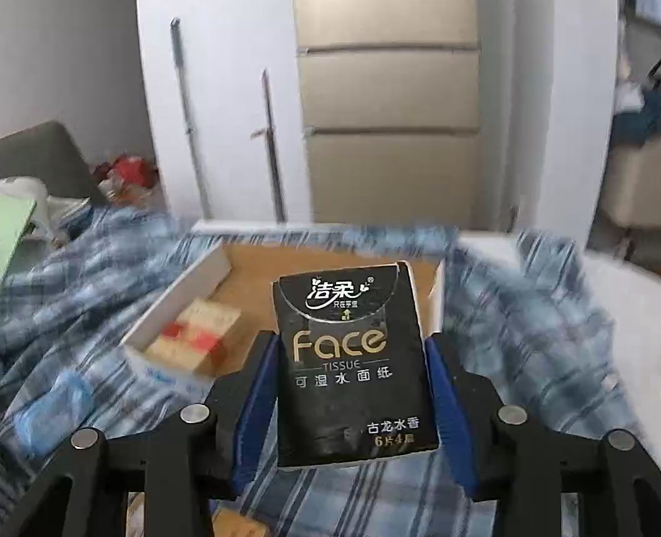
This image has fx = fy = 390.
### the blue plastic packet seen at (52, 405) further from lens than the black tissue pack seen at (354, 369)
Yes.

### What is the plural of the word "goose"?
Geese

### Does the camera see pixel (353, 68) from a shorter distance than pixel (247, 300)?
No.

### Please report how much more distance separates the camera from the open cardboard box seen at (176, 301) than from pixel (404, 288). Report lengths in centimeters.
22.8 cm.

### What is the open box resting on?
The open box is resting on a blue plaid cloth.

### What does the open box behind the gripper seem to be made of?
It seems to be made of cardboard.

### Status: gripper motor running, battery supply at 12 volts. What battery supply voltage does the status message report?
12 volts

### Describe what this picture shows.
A gripper holds a small black pack of tissues in front of an open box on a rumpled plaid cloth, with cabinets and drawers in the background.

